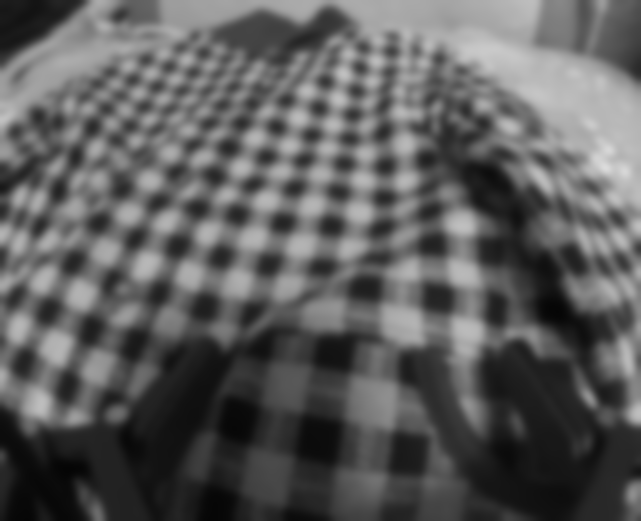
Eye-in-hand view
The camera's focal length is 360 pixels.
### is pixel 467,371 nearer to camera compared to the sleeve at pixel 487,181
yes

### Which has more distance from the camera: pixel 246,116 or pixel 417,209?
pixel 246,116

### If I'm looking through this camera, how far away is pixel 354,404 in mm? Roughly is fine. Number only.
96

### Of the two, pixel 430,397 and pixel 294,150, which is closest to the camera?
pixel 430,397

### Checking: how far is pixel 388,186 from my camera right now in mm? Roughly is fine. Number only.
199

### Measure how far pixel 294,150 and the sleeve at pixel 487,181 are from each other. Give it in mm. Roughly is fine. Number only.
127

